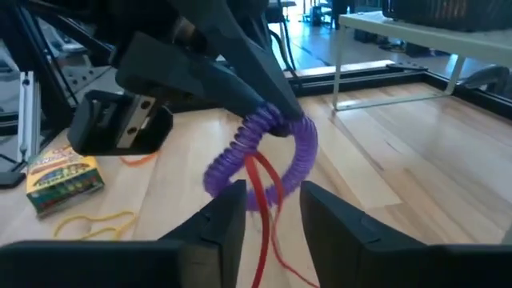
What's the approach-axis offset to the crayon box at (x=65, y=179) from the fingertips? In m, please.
0.169 metres
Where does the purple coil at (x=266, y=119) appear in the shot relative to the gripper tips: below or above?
Above
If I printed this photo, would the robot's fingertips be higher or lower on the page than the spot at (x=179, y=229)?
Higher
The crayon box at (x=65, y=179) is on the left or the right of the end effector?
Left
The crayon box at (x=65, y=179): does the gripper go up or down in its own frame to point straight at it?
Down
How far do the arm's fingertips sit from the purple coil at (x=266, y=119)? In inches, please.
1.2 inches
